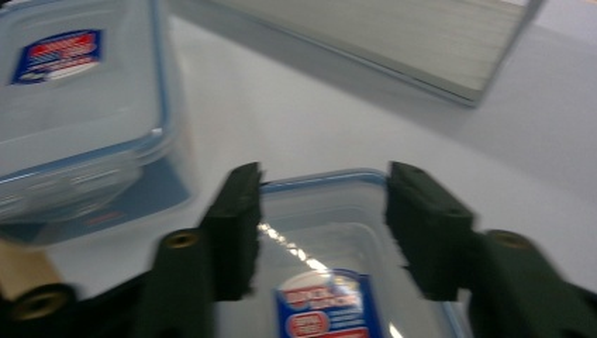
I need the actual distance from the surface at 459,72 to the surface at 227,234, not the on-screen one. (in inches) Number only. 9.5
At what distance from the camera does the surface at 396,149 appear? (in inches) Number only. 8.6
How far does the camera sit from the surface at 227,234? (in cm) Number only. 7.1
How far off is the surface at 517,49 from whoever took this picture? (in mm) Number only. 276
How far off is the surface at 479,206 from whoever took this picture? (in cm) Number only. 18.8
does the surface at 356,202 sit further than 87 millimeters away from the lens Yes.
